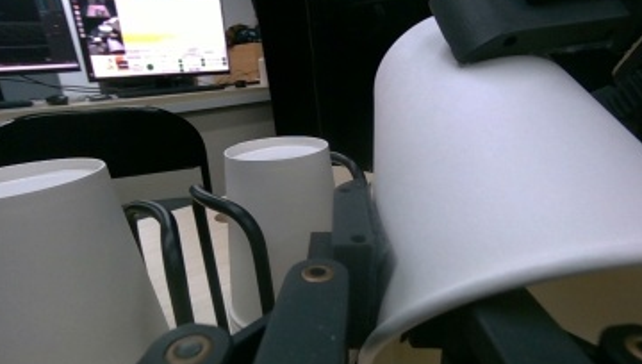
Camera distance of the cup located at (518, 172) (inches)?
It's 2.7 inches away.
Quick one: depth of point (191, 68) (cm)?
Approximately 186.6 centimetres.
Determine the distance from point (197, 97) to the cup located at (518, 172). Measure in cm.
Around 163.0 centimetres.
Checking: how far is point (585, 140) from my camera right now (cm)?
Roughly 7.0 centimetres from the viewpoint.
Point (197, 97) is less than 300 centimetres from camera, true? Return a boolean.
True
